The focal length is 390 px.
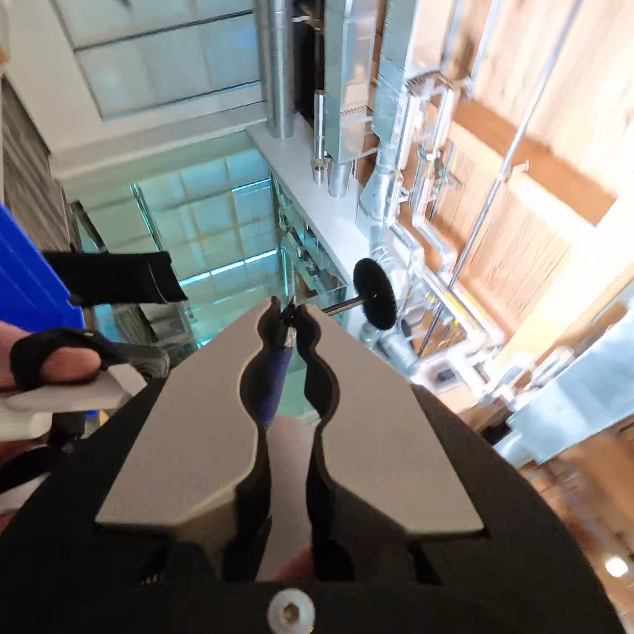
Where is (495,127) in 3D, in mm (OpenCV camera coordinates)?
(1238, -1313, 2967)

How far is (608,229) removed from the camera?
1.986 metres

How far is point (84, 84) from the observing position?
170.05 inches

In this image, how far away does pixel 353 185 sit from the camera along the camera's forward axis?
179.83 inches

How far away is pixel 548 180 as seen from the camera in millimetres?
2607

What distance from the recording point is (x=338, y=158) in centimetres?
398.7

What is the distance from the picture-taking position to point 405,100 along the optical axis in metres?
2.924

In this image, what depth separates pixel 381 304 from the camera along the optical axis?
82.58 inches

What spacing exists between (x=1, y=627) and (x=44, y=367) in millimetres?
166

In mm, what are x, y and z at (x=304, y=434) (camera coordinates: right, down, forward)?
(-19, 181, 591)

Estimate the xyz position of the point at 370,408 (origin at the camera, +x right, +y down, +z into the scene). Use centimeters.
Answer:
(1.2, 2.0, 8.7)

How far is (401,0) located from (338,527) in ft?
10.776

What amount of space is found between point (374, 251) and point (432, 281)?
617mm

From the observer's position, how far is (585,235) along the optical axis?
7.803 ft

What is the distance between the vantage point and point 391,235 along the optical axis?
3795 millimetres

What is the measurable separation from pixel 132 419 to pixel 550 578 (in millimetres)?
78
